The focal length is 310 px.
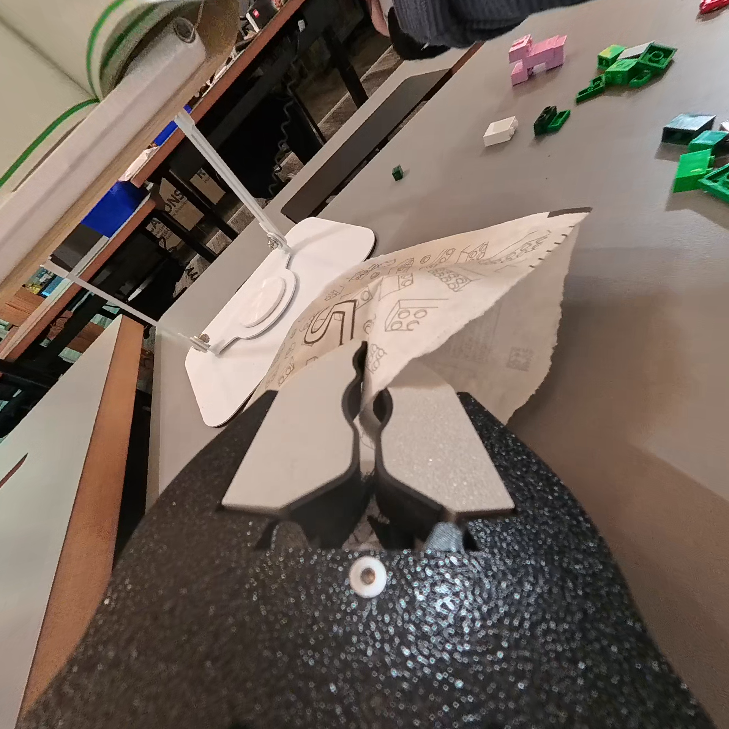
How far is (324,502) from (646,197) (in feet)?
0.683

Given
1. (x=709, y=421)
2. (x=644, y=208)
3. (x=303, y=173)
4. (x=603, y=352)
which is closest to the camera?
(x=709, y=421)

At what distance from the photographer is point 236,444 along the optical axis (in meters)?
0.078

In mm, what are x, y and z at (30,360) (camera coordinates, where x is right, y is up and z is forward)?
(-1554, 17, 1425)

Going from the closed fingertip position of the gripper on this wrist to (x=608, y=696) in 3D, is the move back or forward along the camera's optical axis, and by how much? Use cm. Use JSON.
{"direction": "back", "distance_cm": 10.5}

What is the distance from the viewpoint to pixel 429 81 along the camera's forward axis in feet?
1.240

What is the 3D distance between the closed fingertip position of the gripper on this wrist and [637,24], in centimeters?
31.7

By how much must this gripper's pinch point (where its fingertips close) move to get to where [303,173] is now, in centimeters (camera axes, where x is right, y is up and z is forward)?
(-9.5, 28.6, 32.9)

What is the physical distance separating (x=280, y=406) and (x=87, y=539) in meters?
0.239

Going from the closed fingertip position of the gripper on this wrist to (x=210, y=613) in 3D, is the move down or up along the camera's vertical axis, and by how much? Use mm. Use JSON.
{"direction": "down", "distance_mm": 46}

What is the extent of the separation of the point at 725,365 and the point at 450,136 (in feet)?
0.934

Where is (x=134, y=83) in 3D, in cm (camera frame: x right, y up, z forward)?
(-13.7, 16.7, 18.2)

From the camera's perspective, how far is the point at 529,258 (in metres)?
0.112

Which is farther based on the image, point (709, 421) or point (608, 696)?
point (709, 421)

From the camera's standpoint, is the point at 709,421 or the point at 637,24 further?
the point at 637,24

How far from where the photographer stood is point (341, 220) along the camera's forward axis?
324 millimetres

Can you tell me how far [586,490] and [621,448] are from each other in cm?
2.0

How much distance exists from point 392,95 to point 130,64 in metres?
0.355

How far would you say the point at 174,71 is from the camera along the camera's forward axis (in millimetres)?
194

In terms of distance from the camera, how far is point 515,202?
20.1cm

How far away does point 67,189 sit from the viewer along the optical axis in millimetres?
178

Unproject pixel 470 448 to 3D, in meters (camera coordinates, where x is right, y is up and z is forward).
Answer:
(0.027, -0.021, 0.077)

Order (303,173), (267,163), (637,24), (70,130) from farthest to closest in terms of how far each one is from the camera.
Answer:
(267,163) → (303,173) → (637,24) → (70,130)

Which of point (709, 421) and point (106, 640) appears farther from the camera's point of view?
point (709, 421)

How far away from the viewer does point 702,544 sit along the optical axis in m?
0.091

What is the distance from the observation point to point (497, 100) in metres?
0.273

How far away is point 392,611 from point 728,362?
14.4 centimetres
